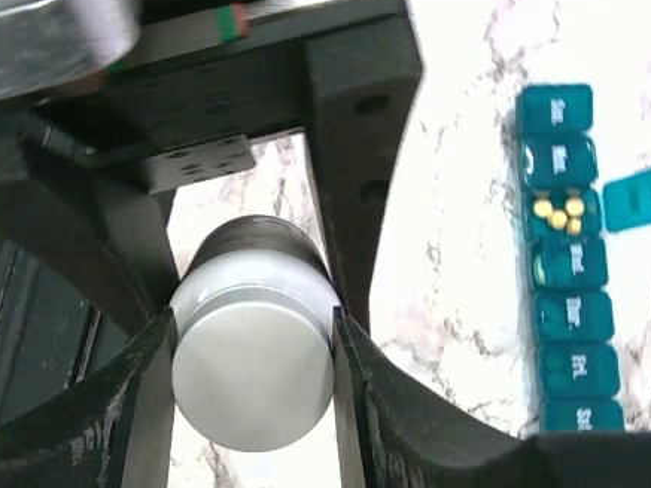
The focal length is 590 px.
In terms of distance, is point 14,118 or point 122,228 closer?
point 122,228

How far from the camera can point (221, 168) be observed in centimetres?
18.7

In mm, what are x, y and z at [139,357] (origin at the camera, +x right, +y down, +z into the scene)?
(-36, 22, 110)

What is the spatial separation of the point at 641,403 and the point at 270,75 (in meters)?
0.310

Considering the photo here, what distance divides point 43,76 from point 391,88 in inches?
2.56

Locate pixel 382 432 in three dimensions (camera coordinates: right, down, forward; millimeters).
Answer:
(7, 25, 78)

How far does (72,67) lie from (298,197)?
0.304 m

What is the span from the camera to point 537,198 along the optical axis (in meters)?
0.346

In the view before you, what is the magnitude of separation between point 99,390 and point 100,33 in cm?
5.8

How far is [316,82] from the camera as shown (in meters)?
0.108

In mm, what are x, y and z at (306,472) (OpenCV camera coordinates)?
(-12, 134, 341)

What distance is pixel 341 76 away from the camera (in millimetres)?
108

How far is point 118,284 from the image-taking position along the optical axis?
0.148m

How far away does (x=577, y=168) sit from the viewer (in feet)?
1.094

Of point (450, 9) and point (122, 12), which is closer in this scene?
point (122, 12)

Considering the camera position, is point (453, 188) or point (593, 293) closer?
point (593, 293)

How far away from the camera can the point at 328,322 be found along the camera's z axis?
14.4 cm

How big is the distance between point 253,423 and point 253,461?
227mm

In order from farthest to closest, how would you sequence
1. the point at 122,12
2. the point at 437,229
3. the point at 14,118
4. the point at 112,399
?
1. the point at 14,118
2. the point at 437,229
3. the point at 112,399
4. the point at 122,12

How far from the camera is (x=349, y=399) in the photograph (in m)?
0.101

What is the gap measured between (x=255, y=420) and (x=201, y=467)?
23.6cm

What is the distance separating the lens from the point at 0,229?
0.119 metres

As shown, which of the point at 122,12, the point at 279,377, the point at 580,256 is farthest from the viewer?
the point at 580,256
